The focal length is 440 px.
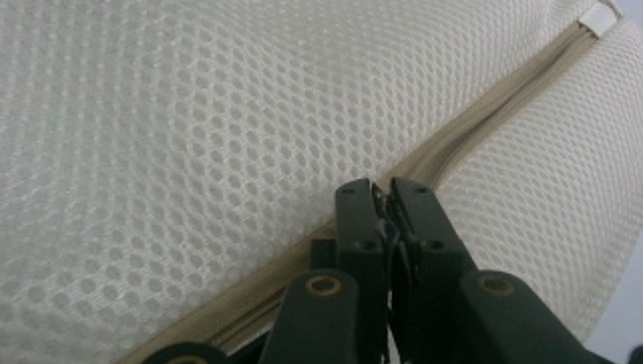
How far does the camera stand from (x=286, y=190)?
92mm

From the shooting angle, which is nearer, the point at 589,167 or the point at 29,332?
the point at 29,332

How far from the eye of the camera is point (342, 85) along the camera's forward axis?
0.113m

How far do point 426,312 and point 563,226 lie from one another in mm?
94

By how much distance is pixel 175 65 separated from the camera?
0.308 ft

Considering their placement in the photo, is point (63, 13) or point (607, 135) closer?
point (63, 13)

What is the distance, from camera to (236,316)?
0.082 m

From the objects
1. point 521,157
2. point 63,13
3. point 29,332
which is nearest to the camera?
point 29,332

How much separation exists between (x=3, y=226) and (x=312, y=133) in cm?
5.9

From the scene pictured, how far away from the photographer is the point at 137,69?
0.298 ft

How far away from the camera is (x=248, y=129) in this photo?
0.094m

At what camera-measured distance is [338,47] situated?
13.3 cm

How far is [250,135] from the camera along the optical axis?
0.094 meters

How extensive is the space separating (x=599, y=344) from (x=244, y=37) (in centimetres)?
14.7

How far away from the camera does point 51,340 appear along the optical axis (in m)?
0.069

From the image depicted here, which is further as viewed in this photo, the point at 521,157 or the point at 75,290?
the point at 521,157

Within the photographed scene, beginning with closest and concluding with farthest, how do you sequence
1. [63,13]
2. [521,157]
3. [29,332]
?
[29,332]
[63,13]
[521,157]

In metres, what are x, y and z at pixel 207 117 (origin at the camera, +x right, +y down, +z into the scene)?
(-0.023, -0.013, 0.092)

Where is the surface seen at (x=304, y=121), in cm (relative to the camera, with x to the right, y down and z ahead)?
(-0.4, -1.4, 10.0)

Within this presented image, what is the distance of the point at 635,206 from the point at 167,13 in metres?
0.179

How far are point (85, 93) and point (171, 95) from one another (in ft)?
0.051

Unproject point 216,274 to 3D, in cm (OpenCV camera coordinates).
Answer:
(-2.0, 1.7, 8.2)

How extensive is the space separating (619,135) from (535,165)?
5.8 cm
